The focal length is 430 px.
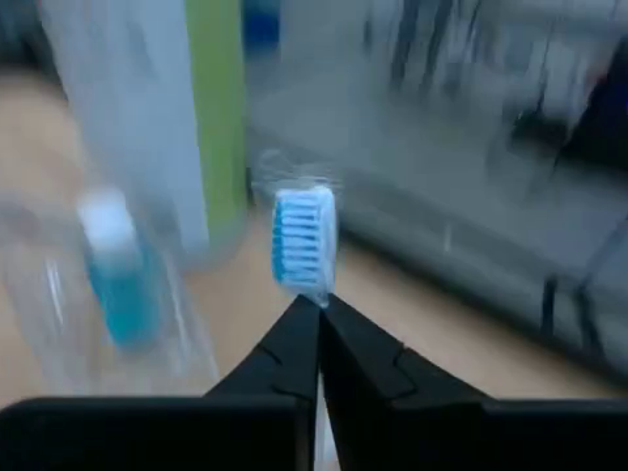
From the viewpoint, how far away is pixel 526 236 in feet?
5.544

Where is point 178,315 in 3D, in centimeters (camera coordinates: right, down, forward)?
(-9.1, 5.4, 27.5)

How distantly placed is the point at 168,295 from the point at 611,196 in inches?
84.92

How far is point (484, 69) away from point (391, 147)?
740mm

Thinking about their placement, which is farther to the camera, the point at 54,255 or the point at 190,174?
the point at 54,255

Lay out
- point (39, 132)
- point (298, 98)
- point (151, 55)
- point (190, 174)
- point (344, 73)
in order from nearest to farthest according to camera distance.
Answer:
point (151, 55) < point (190, 174) < point (39, 132) < point (298, 98) < point (344, 73)

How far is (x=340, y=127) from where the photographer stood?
7.379 feet

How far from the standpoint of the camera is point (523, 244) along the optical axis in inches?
65.16

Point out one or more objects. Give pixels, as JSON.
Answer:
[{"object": "blue-bristled toothbrush", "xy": [305, 249]}]

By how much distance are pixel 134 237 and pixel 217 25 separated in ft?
0.377

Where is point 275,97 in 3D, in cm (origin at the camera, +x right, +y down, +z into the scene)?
(-23.1, -80.8, 246.5)

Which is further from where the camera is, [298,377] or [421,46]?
[421,46]

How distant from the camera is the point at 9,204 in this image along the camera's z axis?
34.3 cm

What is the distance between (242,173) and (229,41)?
3.64 inches

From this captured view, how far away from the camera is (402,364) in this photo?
2.72 inches

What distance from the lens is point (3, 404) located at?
0.218 metres

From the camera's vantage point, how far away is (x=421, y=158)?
2.074 m

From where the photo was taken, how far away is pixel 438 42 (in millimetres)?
2421
